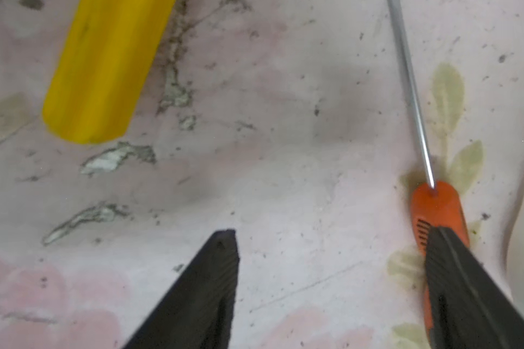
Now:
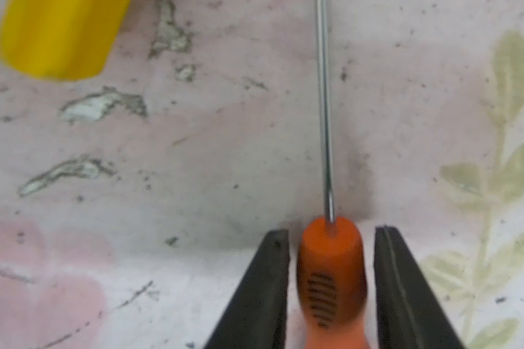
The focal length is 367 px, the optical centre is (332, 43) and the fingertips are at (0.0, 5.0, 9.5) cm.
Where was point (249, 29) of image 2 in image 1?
[239, 82]
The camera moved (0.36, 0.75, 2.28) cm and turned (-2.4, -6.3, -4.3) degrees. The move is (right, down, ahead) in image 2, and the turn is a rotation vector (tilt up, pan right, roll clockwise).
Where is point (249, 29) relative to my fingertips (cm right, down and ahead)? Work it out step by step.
Same point in image 1: (239, 82)
Lens distortion: small, but non-square pixels can throw off triangulation
Depth by eye ≈ 8.4 cm
Right of the camera = (x - centre x) × depth / focal length = (249 - 332) × 8.4 / 367 = -1.9 cm
Down from the camera = (y - centre y) × depth / focal length = (29 - 43) × 8.4 / 367 = -0.3 cm
Offset = (right, down, depth) - fingertips = (-1.9, -0.3, 8.4) - (0.0, 5.0, 9.5) = (-1.9, -5.3, -1.1) cm
Between the fingers? no
